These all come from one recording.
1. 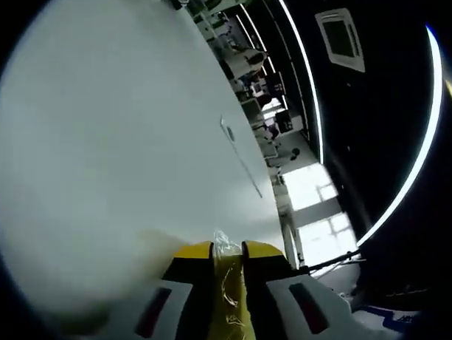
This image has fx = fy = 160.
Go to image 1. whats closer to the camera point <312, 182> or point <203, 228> Point <203, 228>.
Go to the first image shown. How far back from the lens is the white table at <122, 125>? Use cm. 9.1cm.
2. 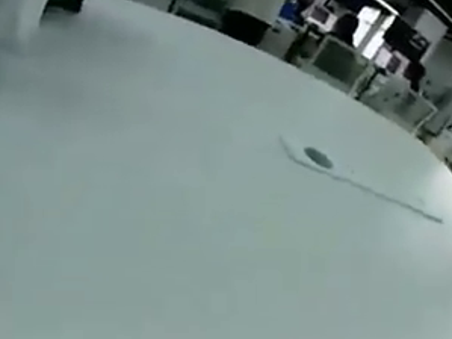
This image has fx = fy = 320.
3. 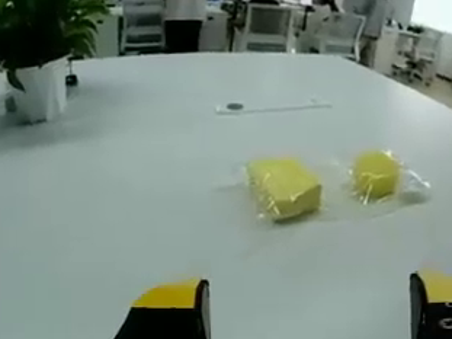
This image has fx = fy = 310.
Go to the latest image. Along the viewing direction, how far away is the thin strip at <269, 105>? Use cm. 71.8cm.
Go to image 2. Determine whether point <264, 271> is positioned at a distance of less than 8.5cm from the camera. No.
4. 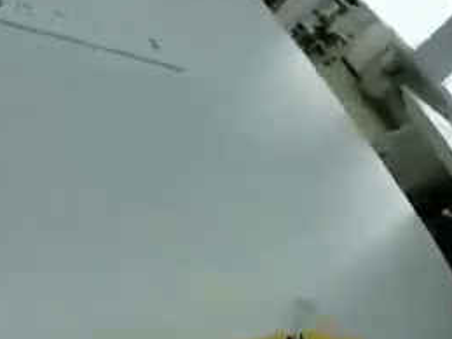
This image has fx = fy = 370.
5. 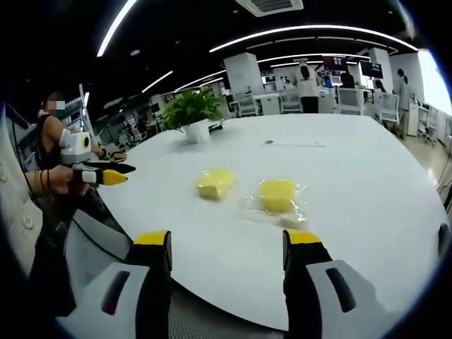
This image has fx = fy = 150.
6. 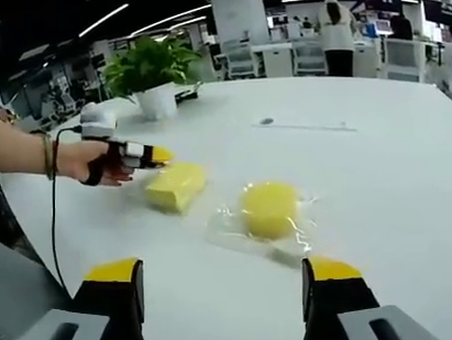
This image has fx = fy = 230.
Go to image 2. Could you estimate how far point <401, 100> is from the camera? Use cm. 262.7cm.
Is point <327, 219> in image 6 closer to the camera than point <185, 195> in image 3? Yes.
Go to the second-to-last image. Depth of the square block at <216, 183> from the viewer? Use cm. 37.8cm.
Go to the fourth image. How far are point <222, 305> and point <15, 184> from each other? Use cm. 16.3cm.
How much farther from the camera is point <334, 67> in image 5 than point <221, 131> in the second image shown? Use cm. 164.7cm.
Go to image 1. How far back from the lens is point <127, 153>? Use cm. 9.1cm.
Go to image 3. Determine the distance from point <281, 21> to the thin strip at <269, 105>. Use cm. 226.4cm.
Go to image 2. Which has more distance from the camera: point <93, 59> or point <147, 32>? Point <147, 32>.
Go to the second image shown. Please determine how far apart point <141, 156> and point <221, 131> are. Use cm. 11.3cm.
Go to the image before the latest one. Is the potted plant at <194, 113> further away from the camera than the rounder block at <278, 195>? Yes.
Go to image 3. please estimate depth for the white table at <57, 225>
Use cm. 36.4cm.
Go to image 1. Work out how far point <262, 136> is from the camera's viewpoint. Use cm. 301.7cm.
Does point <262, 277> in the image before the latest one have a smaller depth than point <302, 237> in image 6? Yes.
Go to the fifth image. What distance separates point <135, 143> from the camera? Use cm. 482.7cm.
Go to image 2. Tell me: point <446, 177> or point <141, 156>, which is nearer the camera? Point <141, 156>.
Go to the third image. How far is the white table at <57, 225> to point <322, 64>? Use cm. 108.8cm.
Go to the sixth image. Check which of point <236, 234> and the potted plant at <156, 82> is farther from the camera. The potted plant at <156, 82>.
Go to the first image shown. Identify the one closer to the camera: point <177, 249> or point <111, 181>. Point <111, 181>.
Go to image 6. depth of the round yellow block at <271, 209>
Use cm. 29.1cm.
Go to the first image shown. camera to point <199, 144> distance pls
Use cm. 20.5cm.
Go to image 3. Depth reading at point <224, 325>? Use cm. 26.4cm.
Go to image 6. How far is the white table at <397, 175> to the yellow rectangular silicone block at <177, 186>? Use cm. 38.4cm.
